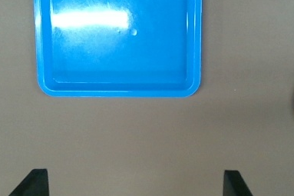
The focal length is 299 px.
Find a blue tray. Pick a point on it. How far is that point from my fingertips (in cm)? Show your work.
Where the fingertips would meet: at (135, 186), depth ~ 16.4 cm
Blue tray: at (44, 32), depth ~ 61.0 cm
Forward = object depth - fingertip depth = 61.0 - 16.4 = 44.6 cm
Right of the fingertips ~ -21.5 cm
Down from the fingertips ~ -14.7 cm
Distance = sqrt(forward**2 + right**2 + down**2) = sqrt(44.6**2 + (-21.5)**2 + (-14.7)**2) = 51.6 cm
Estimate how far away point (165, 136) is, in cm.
64.7
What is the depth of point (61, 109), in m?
0.645
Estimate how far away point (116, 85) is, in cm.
62.7
